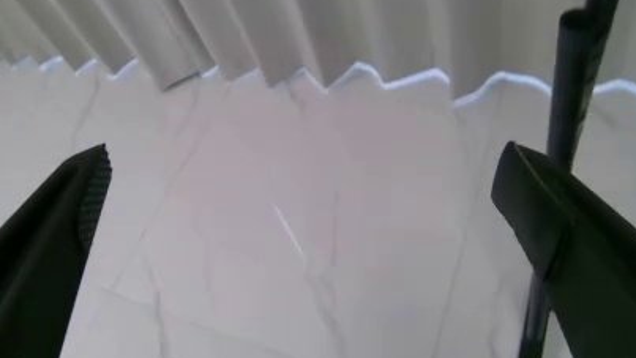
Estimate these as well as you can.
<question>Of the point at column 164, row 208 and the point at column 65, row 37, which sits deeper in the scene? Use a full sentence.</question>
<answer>Of the point at column 164, row 208 and the point at column 65, row 37, the one farther from the camera is the point at column 65, row 37.</answer>
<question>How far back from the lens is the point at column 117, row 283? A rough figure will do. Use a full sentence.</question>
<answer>The estimated depth of the point at column 117, row 283 from the camera is 1.3 metres.</answer>
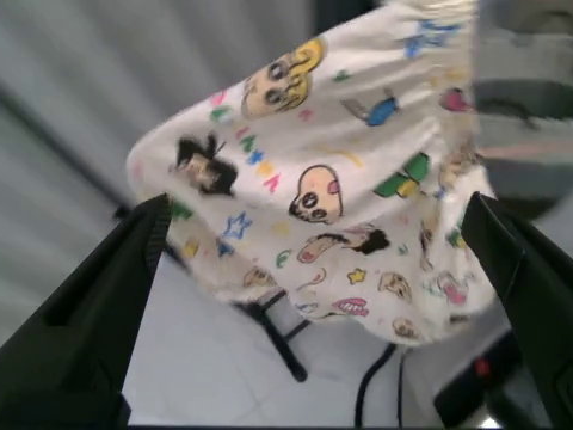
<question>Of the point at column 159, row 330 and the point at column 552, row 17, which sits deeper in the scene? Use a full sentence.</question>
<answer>Of the point at column 159, row 330 and the point at column 552, row 17, the one farther from the camera is the point at column 159, row 330.</answer>
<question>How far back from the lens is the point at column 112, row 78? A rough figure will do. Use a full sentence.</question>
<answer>The estimated depth of the point at column 112, row 78 from the camera is 1.2 metres.</answer>
